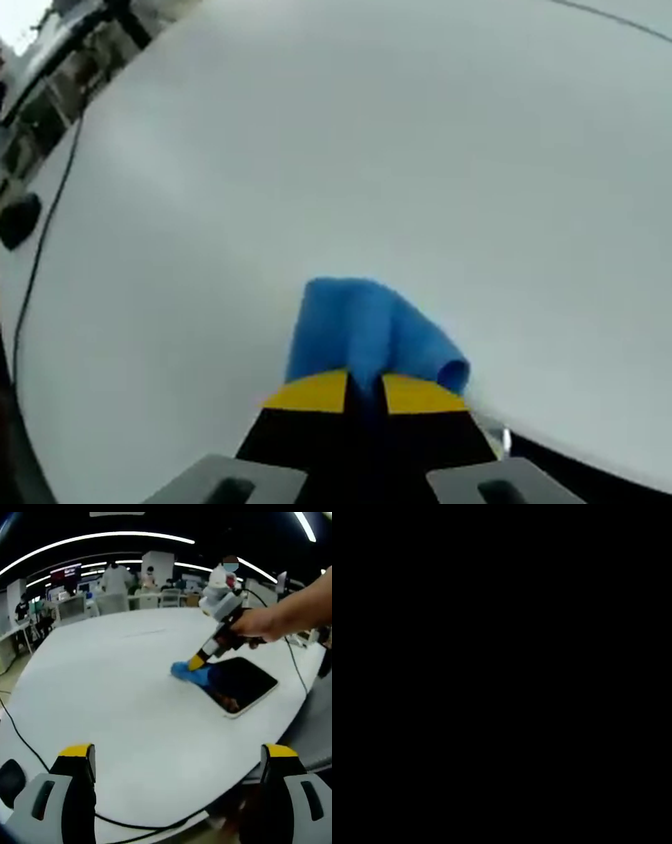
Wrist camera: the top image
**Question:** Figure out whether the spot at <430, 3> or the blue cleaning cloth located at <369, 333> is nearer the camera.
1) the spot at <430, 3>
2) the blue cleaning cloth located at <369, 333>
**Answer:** 2

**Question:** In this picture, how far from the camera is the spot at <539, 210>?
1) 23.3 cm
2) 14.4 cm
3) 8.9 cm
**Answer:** 2

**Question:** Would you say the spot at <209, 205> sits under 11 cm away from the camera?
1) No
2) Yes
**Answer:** 1

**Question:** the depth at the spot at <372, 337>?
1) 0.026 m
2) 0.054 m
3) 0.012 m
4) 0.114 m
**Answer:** 4

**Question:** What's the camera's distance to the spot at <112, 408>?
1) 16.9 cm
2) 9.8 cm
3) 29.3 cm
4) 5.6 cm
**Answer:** 1

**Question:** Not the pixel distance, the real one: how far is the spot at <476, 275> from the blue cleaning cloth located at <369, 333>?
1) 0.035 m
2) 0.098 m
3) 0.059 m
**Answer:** 3

